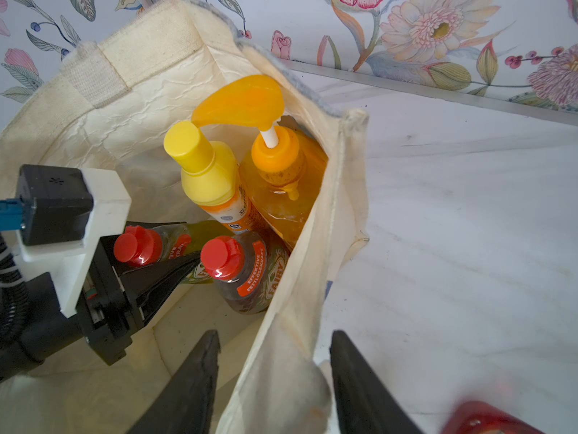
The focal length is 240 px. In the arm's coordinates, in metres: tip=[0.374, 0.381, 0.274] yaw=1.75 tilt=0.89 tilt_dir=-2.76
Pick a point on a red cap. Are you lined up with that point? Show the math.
Red cap: pixel (137, 249)
Going straight down, the gripper lands at: (319, 327)
Error right in the image ≈ -0.127 m
Error up in the image ≈ 0.056 m
Image right, in the arm's axes = (cos(yaw), sin(yaw)) = (cos(1.75), sin(1.75)) = (-0.178, 0.984)
Image up, in the arm's axes = (-sin(yaw), cos(yaw)) = (-0.984, -0.178)
Move = error right × image right + error up × image up = -0.127 × (-0.178, 0.984) + 0.056 × (-0.984, -0.178) = (-0.032, -0.135) m
New position = tip + move = (0.374, 0.381) + (-0.032, -0.135) = (0.342, 0.246) m
Length of the move = √((-0.032)² + (-0.135)²) = 0.139 m
Lined up (within 0.02 m)? 0.139 ≥ 0.02, so no
